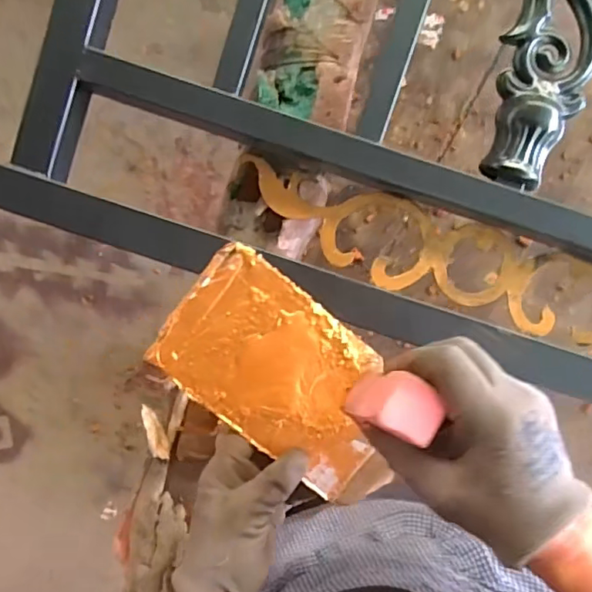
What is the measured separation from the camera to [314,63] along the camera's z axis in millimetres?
560

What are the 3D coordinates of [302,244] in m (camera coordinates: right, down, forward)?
(0.006, -0.049, 0.562)

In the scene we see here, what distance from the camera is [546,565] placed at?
0.290m

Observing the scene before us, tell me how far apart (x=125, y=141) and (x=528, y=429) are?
1205 mm

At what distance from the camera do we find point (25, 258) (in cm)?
130.8

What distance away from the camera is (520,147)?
52.0 cm

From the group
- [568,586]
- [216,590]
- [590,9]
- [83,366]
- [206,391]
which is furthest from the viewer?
[83,366]

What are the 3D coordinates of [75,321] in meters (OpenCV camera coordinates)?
(-0.529, 0.064, 1.311)

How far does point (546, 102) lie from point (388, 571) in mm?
430

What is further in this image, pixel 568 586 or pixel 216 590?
pixel 216 590

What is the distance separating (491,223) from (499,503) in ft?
1.053

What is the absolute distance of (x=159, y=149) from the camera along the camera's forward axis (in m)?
1.303

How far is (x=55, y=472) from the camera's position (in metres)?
1.368

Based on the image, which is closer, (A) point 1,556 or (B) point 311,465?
(B) point 311,465

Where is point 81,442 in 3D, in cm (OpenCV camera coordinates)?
(-54.2, 37.2, 135.2)

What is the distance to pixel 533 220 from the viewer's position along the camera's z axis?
53.9cm

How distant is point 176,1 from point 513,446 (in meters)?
1.362

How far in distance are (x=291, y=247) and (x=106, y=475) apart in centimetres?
107.4

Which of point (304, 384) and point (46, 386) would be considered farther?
point (46, 386)

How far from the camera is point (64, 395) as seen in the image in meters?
1.332

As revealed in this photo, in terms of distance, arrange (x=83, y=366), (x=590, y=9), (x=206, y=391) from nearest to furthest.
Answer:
(x=206, y=391)
(x=590, y=9)
(x=83, y=366)

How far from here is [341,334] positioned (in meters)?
0.403

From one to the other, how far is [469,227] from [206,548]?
1.225ft
